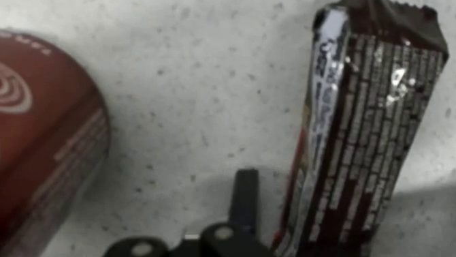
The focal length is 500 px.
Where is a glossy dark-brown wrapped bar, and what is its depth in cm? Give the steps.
Location: (367, 136)
Edges: (302, 119), (405, 159)
Size in the image = √((405 − 302)² + (159 − 119)²) = 110 px
Actual size ≈ 3.0 cm
Depth = focal length × actual size / size in the image = 500 × 3.0 / 110 = 13.6 cm
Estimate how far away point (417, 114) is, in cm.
12.9
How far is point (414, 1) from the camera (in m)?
0.142
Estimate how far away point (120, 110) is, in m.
0.156
